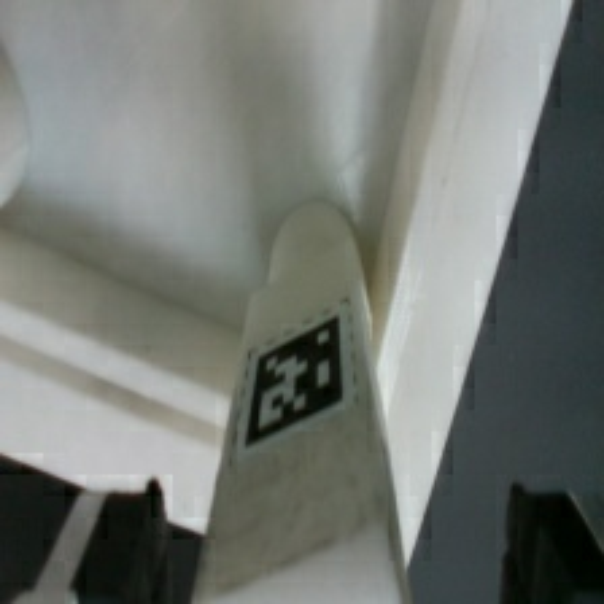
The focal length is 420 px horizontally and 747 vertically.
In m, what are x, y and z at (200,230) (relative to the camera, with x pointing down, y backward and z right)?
(-0.013, -0.148, -0.037)

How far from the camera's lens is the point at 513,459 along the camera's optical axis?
0.174 m

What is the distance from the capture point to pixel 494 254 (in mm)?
123

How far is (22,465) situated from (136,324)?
2.90 inches

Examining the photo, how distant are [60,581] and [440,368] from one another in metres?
0.103

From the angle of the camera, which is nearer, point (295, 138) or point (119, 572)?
point (119, 572)

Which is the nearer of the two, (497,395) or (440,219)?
(440,219)

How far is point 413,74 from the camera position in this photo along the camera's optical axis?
0.136m

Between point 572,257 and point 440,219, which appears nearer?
point 440,219

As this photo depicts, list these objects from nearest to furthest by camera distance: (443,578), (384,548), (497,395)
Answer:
(384,548), (497,395), (443,578)

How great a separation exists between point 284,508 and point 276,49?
90 mm

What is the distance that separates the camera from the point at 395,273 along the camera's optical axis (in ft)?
0.417

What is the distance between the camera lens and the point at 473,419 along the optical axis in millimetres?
169

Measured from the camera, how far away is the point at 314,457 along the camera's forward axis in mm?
76

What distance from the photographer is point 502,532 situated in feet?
0.599

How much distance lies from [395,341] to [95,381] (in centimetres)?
9.2

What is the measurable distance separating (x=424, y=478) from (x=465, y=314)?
3.5 cm

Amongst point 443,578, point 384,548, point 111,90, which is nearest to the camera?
point 384,548

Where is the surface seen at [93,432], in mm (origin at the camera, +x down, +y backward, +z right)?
(24, -136, -68)

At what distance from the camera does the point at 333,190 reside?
14.5 cm

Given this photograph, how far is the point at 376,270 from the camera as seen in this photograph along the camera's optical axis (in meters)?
0.148

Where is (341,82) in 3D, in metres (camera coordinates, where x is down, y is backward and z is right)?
(-0.039, -0.137, 0.011)

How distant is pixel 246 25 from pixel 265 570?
0.324 ft
